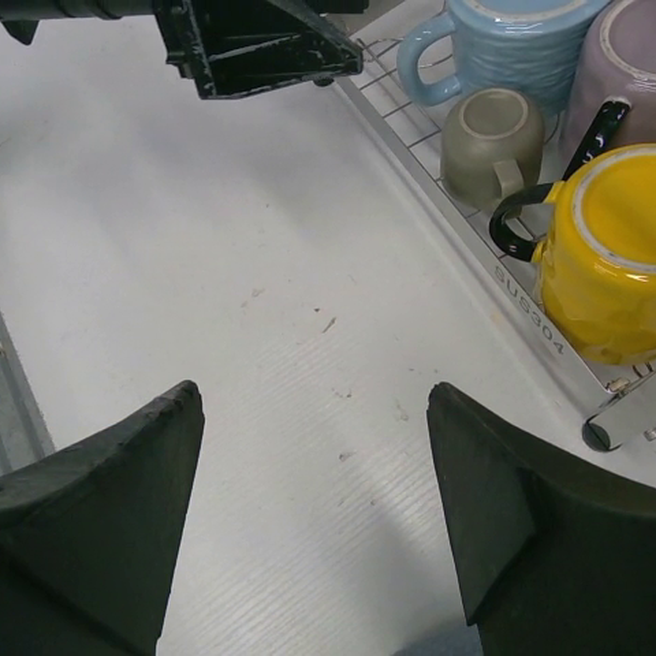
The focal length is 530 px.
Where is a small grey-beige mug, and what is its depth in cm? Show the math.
Location: (492, 130)
Edge pixels: (442, 149), (541, 149)
Span in pixels = 541 − 442 = 99 px
True span ≈ 5.9 cm
Depth = focal length × true span / span in pixels = 530 × 5.9 / 99 = 31.6 cm
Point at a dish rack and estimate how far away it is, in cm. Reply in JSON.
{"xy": [623, 402], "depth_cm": 26.7}
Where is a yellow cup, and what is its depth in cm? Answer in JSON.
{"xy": [651, 235], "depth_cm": 23.0}
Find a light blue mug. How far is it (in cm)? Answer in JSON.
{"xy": [511, 44], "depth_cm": 30.7}
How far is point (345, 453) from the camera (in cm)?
36.2
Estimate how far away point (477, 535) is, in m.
0.105
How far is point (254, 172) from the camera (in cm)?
47.0
